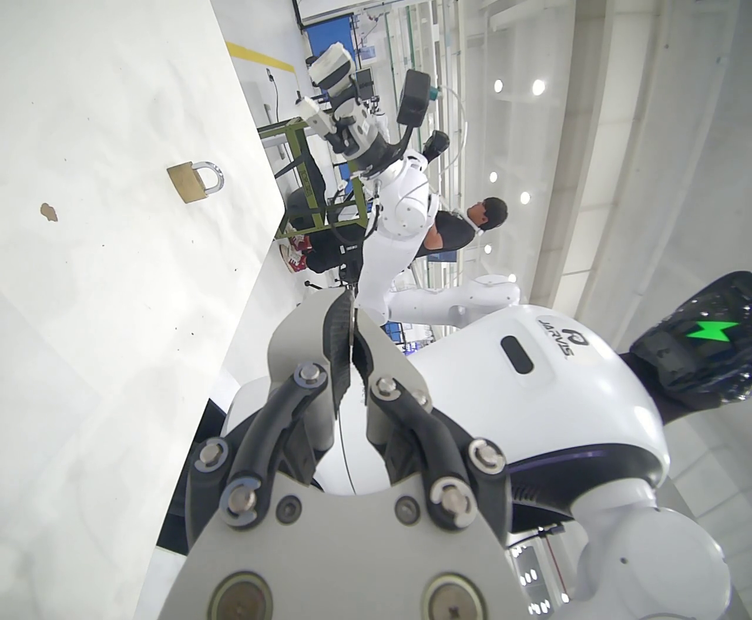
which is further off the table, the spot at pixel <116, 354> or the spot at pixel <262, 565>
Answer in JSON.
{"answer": "spot at pixel <262, 565>"}
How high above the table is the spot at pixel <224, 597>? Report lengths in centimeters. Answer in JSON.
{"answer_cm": 20.1}
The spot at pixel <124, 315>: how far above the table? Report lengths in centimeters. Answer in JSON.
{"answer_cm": 0.0}
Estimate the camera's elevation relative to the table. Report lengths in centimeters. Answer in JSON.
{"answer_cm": 23.7}
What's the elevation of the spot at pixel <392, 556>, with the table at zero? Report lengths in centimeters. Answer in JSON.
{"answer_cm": 23.0}
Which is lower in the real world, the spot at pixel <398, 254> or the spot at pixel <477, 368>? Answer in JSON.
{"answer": "spot at pixel <398, 254>"}
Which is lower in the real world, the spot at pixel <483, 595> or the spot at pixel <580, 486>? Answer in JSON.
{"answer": "spot at pixel <483, 595>"}
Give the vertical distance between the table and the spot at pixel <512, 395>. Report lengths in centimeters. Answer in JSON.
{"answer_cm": 37.3}
